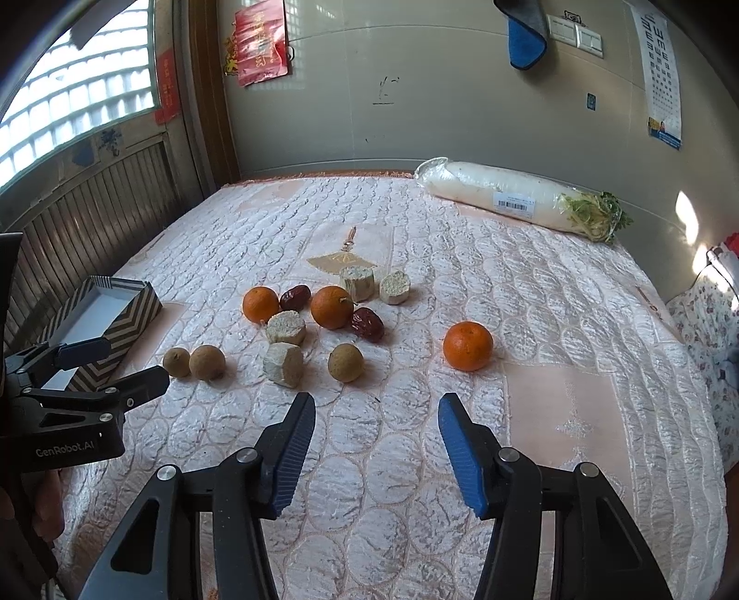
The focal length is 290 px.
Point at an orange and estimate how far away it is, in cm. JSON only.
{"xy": [468, 342], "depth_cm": 17.3}
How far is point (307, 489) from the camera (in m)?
0.136
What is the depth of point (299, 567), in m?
0.103
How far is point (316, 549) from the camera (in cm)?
11.2
